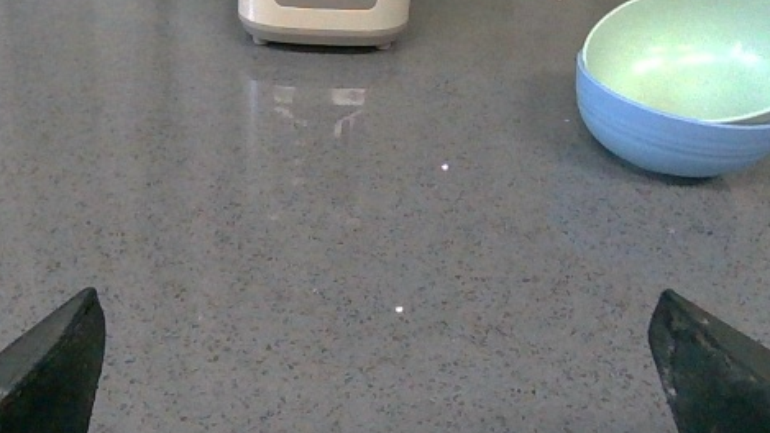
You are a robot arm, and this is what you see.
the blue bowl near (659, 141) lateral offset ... 0.196 meters right
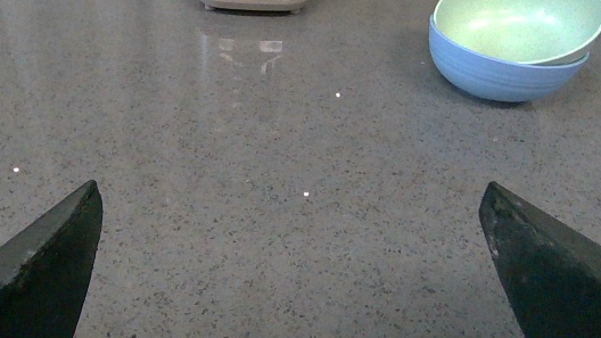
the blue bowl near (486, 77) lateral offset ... 0.196 meters right
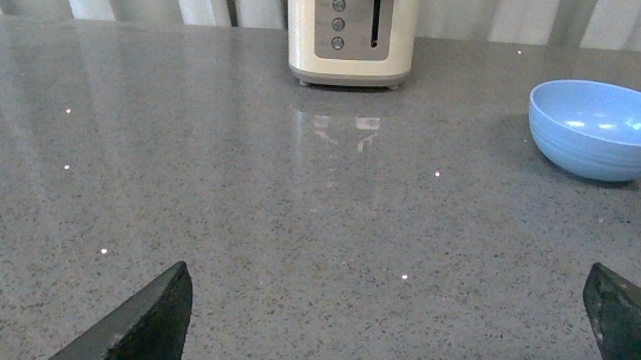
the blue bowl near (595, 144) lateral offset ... 0.194 meters right
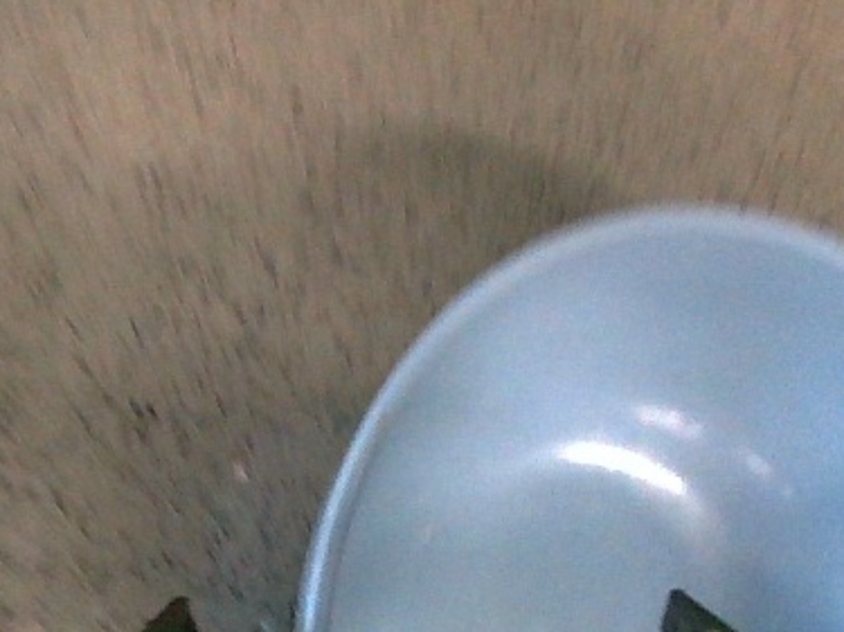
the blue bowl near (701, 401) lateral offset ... 0.066 meters right
